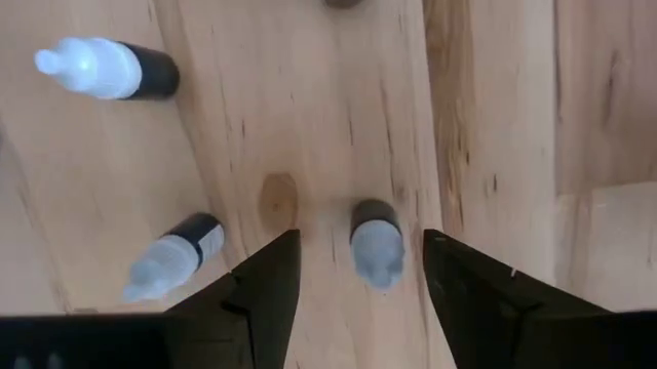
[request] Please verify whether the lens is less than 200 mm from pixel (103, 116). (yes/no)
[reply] yes
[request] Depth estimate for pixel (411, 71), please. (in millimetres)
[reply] It's 123 mm away.
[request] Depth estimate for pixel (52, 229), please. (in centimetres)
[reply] About 14.9 cm.
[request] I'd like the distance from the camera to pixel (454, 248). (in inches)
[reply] Close to 3.4 in.
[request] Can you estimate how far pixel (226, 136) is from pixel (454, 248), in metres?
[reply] I'd say 0.095 m.
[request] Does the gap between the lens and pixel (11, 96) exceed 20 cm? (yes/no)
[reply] no
